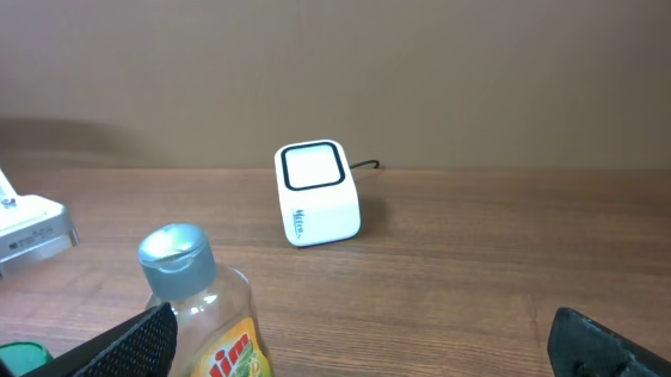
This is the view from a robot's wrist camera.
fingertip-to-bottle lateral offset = 7.0cm left
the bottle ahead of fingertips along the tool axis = 6.3cm
